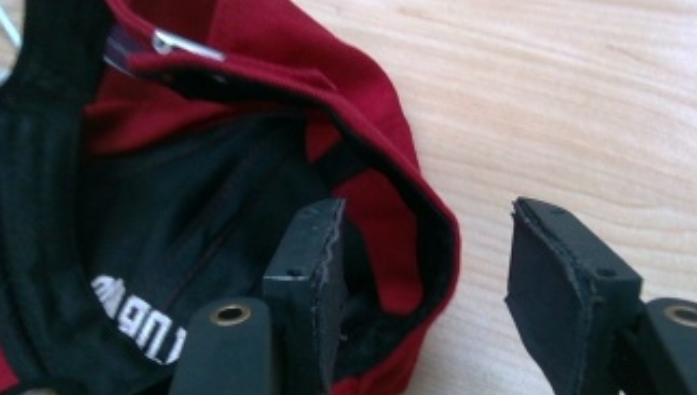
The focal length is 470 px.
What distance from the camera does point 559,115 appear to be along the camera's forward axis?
0.685 feet

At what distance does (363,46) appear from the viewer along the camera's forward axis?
0.26 metres

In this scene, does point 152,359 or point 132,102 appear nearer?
point 152,359

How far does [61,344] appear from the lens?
16.8 centimetres

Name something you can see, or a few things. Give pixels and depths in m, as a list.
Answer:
- cap (149, 162): 0.215 m

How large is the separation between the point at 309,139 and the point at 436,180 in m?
0.06

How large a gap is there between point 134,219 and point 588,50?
228mm

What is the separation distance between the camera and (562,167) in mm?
192

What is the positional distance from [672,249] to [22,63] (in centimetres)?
27.1

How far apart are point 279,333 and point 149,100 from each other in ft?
0.60

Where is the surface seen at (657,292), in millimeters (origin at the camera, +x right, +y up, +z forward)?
(109, -33, 155)

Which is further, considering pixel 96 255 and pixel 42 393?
pixel 96 255

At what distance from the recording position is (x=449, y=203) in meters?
0.19

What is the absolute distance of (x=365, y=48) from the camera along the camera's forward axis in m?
0.26

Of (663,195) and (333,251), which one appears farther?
(663,195)

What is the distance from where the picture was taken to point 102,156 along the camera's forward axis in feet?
0.71

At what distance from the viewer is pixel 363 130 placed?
0.398 ft

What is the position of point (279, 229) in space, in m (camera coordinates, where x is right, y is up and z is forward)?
(-0.027, -0.013, 0.187)
